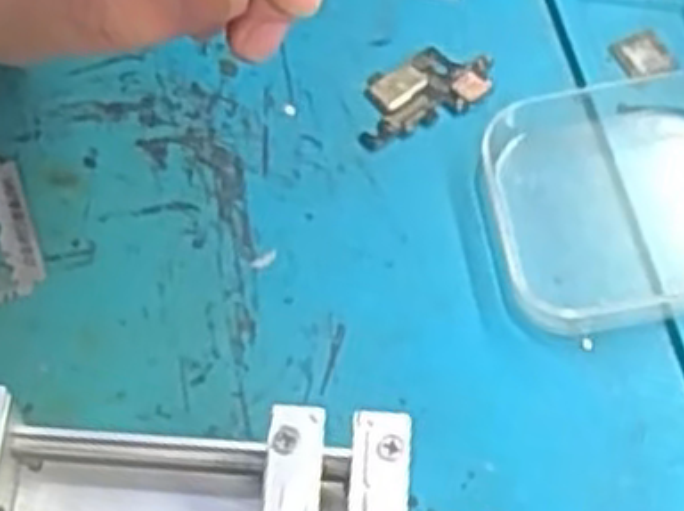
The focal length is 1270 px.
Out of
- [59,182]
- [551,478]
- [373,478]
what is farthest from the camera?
[59,182]

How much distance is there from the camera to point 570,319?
32.0cm

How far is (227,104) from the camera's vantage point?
0.352 meters

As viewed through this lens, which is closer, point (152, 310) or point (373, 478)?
point (373, 478)

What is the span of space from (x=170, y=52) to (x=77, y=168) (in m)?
0.044

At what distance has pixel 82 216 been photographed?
334 mm

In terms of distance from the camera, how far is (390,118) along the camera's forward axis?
349 millimetres

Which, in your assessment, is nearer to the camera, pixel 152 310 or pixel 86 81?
pixel 152 310

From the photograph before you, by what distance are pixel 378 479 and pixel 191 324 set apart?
7.4 cm

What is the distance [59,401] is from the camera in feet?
1.005

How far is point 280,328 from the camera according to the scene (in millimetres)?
319

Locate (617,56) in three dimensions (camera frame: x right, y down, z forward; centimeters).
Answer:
(7.6, -5.5, 36.0)

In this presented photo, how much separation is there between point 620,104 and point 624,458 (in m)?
0.098

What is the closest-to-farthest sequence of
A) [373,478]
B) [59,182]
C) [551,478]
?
1. [373,478]
2. [551,478]
3. [59,182]

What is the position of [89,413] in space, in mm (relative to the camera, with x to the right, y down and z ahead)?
(-61, 39, 306)

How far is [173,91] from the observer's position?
1.158 ft

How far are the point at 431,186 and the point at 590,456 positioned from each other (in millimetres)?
82

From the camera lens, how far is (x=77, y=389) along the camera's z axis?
30.9cm

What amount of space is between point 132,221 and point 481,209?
91 mm

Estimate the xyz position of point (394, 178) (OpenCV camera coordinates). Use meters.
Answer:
(0.014, -0.020, 0.341)

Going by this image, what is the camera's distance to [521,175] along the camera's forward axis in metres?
0.339

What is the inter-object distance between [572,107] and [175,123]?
10.6cm

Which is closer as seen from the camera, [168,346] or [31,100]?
[168,346]
